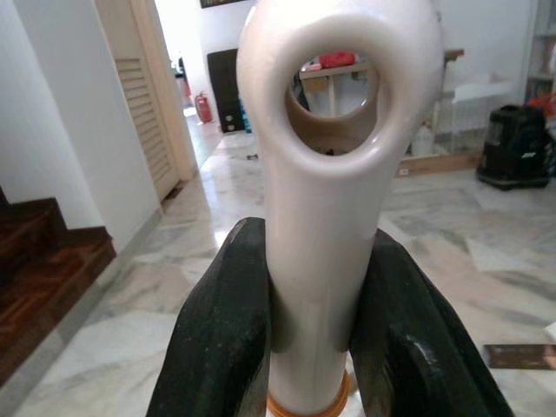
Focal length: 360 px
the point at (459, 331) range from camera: 6.7 centimeters.
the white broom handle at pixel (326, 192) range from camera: 5.7 centimeters.
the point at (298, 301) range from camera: 6.9 centimeters.
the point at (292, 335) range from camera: 7.5 centimeters.
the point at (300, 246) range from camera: 6.2 centimeters.
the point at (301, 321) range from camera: 7.2 centimeters.
